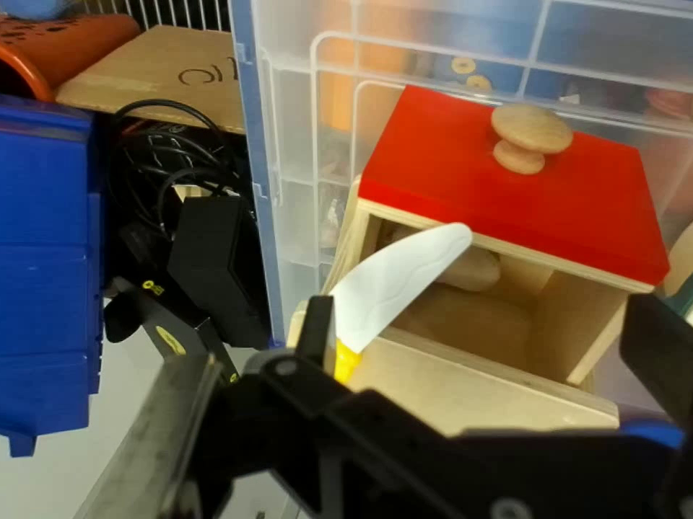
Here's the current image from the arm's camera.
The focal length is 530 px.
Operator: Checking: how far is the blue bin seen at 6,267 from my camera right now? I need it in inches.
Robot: 19.1
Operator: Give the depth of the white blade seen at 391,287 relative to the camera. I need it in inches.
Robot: 7.8
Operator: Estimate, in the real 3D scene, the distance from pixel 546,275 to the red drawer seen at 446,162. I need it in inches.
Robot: 5.0
